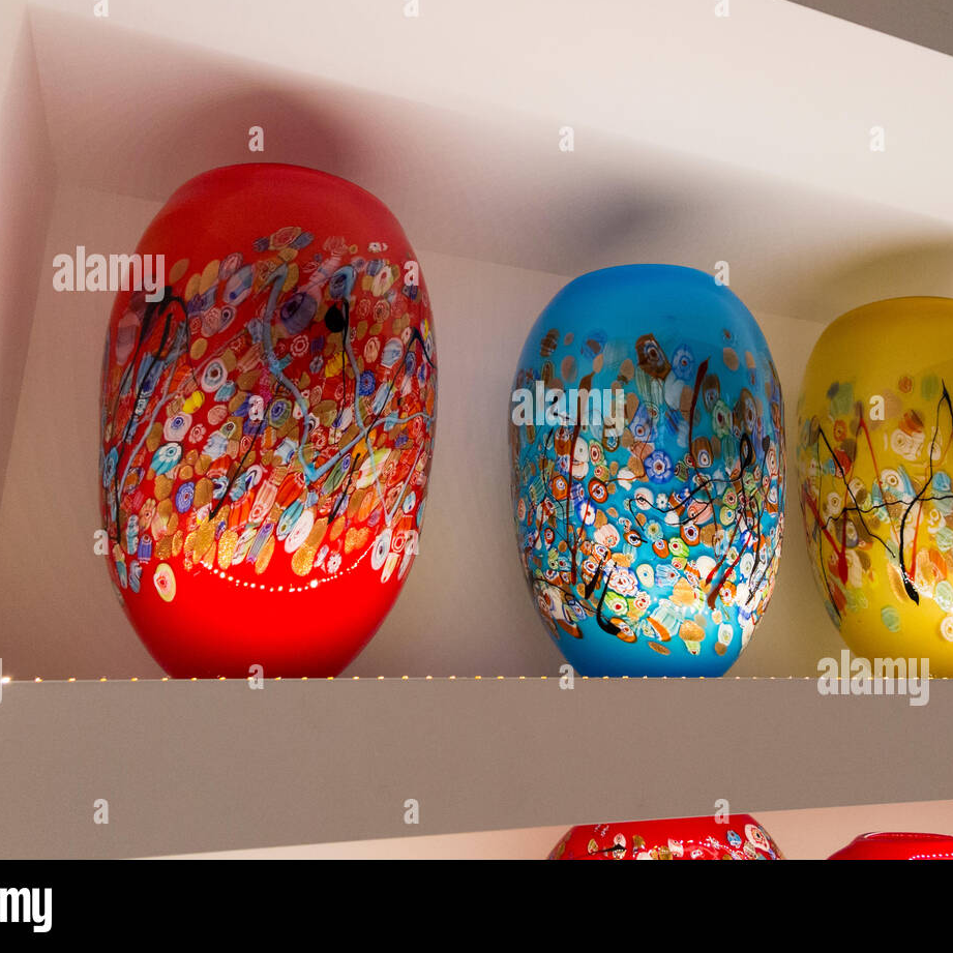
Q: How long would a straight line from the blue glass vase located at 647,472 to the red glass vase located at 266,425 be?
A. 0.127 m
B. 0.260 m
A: B. 0.260 m
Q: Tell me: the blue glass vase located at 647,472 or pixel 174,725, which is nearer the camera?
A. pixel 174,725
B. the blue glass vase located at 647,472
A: A. pixel 174,725
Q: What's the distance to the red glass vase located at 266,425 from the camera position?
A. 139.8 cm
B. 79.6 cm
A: B. 79.6 cm
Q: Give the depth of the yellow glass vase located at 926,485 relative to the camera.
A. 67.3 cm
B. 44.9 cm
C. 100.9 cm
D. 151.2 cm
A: C. 100.9 cm
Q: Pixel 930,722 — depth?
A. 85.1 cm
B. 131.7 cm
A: A. 85.1 cm
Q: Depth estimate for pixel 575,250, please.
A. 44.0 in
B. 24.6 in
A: A. 44.0 in
